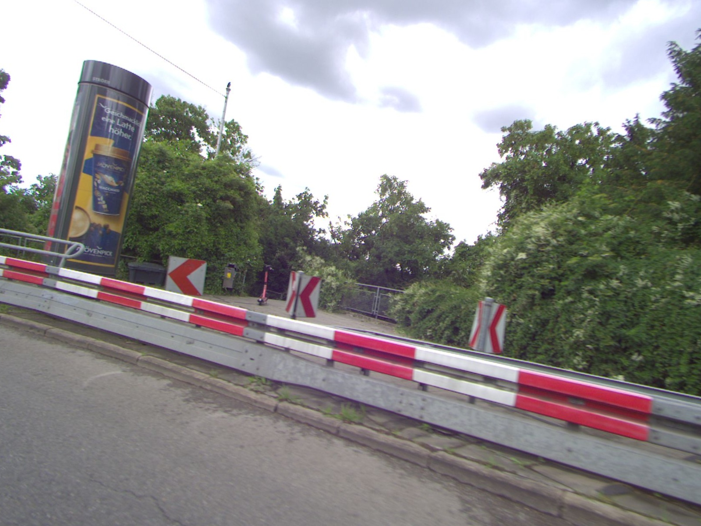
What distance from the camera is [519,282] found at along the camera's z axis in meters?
8.79

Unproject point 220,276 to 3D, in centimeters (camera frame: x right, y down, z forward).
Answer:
(-462, 45, 1533)

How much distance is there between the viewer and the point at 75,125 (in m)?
9.26

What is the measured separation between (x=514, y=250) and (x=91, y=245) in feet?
29.2

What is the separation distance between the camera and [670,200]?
8.42 m

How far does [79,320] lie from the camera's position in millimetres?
6318

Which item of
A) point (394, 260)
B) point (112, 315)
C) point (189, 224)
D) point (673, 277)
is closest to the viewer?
point (112, 315)

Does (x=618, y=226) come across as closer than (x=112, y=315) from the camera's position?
No

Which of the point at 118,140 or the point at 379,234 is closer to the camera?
the point at 118,140

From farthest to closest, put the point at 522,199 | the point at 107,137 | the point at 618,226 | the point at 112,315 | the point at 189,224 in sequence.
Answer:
the point at 522,199
the point at 189,224
the point at 107,137
the point at 618,226
the point at 112,315

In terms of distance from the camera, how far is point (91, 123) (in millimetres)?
9196

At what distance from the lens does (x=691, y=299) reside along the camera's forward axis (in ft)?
22.2

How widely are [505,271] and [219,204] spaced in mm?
10567

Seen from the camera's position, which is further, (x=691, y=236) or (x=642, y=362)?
(x=691, y=236)

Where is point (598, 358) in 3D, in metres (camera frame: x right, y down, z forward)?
(4.38, 1.63, 7.54)

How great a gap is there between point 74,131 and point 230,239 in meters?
7.32

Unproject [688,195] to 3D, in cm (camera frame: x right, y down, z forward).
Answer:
(687, -133, 875)

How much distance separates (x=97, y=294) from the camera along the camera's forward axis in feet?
20.7

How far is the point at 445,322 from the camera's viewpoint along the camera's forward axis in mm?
10859

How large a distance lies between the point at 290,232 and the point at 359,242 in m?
7.08

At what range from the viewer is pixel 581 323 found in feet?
25.0

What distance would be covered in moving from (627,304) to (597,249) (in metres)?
1.07

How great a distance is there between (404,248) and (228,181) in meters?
11.7
